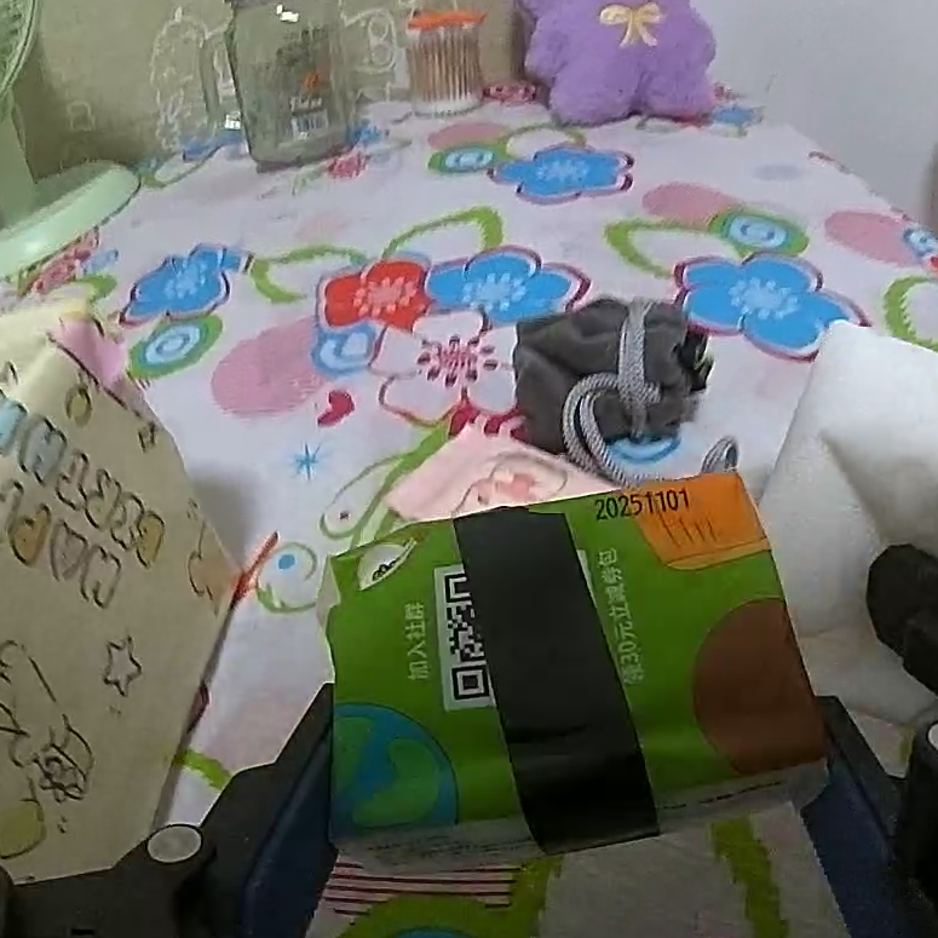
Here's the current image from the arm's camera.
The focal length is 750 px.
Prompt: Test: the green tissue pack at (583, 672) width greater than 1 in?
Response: yes

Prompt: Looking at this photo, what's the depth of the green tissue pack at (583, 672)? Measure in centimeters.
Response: 10.4 cm

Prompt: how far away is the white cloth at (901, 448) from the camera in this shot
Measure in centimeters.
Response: 12.3 cm

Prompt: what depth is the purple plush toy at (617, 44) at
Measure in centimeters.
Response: 43.6 cm

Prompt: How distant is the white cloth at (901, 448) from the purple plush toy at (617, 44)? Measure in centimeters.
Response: 43.6 cm

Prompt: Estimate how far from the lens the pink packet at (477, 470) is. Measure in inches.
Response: 8.7 in

